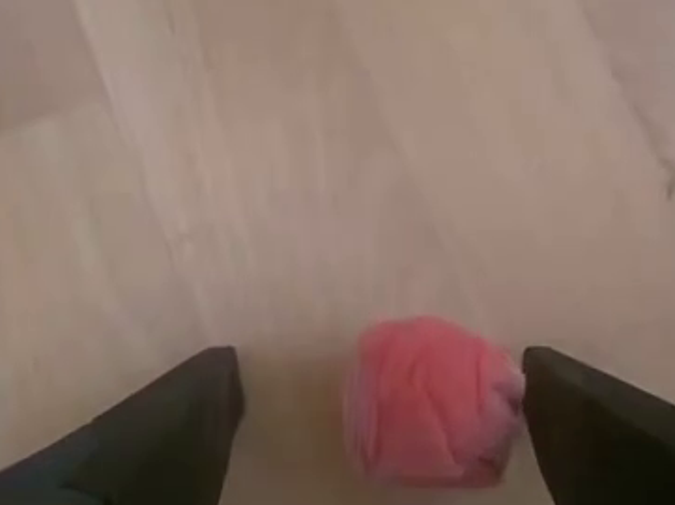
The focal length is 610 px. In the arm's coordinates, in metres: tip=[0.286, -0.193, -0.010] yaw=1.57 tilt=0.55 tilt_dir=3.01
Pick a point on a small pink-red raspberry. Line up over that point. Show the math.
Small pink-red raspberry: at (434, 401)
Going straight down, the gripper lands at: (367, 389)
Gap right in the image ≈ 0.009 m
Gap up in the image ≈ -0.002 m
Image right, in the arm's axes = (cos(yaw), sin(yaw)) = (cos(1.57), sin(1.57)) = (0.001, 1.000)
Image up, in the arm's axes = (-sin(yaw), cos(yaw)) = (-1.000, 0.001)
Move = gap right × image right + gap up × image up = 0.009 × (0.001, 1.000) + (-0.002) × (-1.000, 0.001) = (0.002, 0.009) m
Goal = tip + move = (0.286, -0.193) + (0.002, 0.009) = (0.288, -0.184) m
Distance to move = √(0.002² + 0.009²) = 0.009 m
Lined up before the move (within 0.02 m)? 0.009 < 0.02, so yes
